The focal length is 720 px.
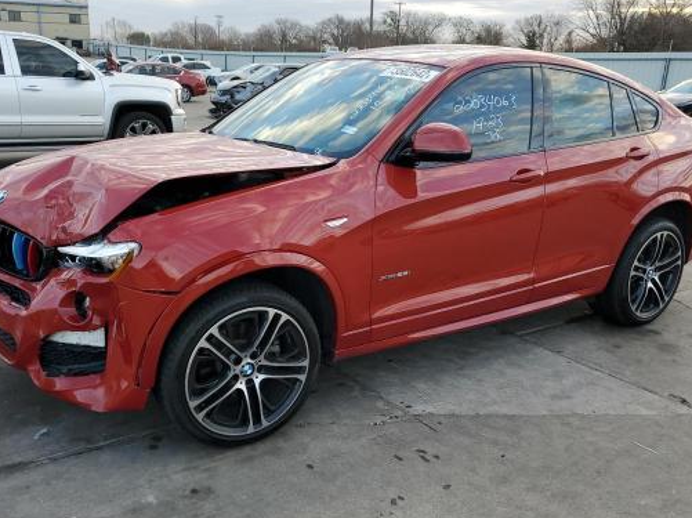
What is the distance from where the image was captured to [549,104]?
13.8 feet

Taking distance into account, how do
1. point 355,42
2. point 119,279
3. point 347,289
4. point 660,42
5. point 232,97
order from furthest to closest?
point 355,42
point 660,42
point 232,97
point 347,289
point 119,279

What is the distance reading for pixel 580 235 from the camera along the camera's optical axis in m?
4.36

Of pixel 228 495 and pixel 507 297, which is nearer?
pixel 228 495

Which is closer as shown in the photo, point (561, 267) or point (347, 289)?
point (347, 289)

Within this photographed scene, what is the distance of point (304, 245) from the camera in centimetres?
319

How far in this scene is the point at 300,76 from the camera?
4.54 m

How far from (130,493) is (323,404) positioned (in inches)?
45.3

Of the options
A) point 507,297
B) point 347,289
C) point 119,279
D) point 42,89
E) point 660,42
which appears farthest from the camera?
point 660,42

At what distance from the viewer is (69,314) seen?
9.40 ft

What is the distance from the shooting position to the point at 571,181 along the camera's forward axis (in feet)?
13.7

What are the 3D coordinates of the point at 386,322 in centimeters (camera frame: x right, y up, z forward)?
(20, -32, 361)

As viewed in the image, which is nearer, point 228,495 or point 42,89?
point 228,495

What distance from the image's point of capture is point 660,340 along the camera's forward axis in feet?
16.0

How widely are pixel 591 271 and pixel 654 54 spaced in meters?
33.8

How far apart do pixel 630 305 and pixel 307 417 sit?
250cm

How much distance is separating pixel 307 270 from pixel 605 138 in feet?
7.53

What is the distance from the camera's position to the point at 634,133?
466cm

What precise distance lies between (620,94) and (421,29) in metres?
71.5

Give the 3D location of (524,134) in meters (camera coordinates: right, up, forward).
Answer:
(0.99, 0.69, 4.06)

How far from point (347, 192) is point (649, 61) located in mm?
34835

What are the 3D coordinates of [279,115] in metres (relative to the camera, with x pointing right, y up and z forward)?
(-0.38, 0.83, 4.14)

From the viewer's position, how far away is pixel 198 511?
2813mm
